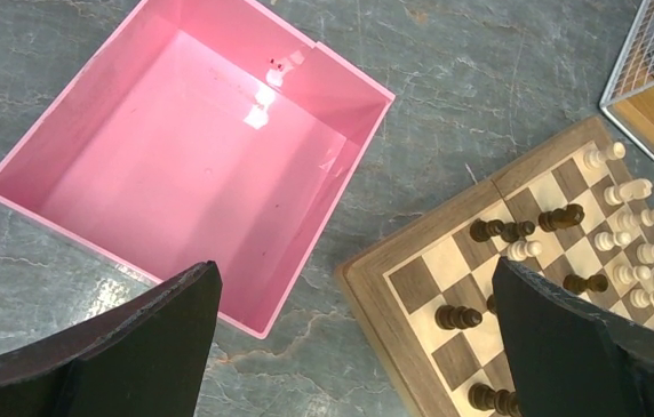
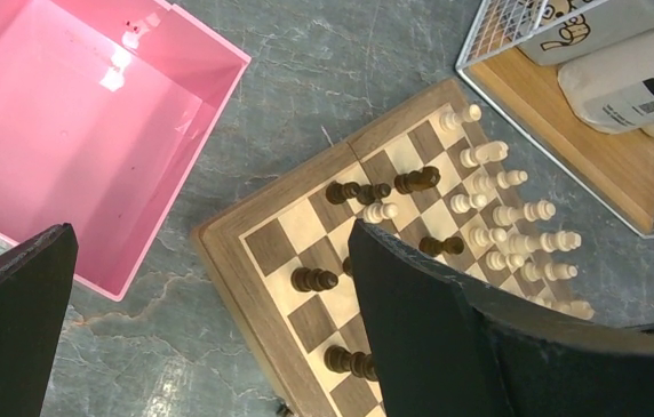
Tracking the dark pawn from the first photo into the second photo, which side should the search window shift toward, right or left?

left

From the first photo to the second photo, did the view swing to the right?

yes

